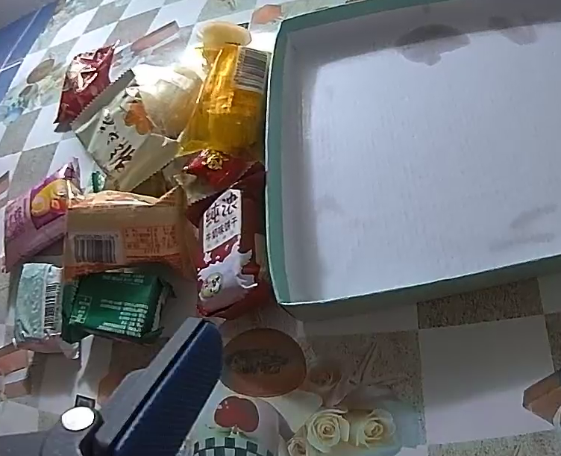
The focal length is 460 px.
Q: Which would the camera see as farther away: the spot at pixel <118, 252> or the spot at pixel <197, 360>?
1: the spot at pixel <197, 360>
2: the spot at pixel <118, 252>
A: 2
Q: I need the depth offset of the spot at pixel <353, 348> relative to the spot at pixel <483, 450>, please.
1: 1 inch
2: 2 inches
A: 2
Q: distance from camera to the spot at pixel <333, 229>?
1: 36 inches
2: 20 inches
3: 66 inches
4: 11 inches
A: 4
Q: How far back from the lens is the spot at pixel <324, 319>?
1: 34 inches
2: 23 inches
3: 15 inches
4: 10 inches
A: 4
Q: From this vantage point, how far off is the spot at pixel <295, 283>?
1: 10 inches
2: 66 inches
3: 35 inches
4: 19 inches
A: 1
